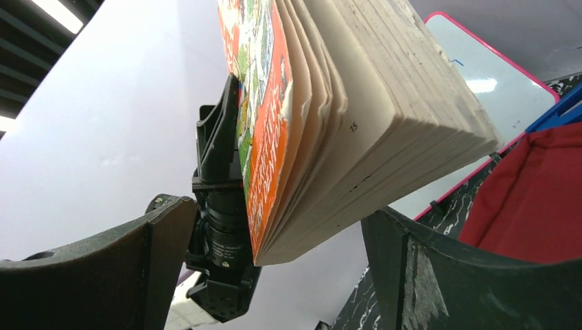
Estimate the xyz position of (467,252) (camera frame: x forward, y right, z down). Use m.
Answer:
(0.074, 0.044, 0.021)

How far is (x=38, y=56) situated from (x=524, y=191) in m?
3.333

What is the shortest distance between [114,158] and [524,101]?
2.943 feet

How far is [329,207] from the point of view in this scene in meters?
0.114

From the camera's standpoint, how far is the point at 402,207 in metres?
0.691

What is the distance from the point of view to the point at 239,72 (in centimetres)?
19.3

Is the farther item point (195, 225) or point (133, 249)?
point (195, 225)

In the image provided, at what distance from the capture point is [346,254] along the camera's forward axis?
83.3 centimetres

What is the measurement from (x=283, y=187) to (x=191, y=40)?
797 millimetres

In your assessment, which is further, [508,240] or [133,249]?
[508,240]

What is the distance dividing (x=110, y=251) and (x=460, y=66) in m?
0.674

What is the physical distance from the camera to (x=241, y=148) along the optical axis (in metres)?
0.192

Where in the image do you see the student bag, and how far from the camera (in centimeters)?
[535, 199], 39.9 centimeters

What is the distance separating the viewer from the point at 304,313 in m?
0.820

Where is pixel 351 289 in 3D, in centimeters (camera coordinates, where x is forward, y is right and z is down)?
(83.7, 17.0, 34.3)

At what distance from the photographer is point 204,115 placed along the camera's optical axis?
333 mm

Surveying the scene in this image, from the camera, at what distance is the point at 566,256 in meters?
0.331

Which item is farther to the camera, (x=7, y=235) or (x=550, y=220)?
(x=7, y=235)
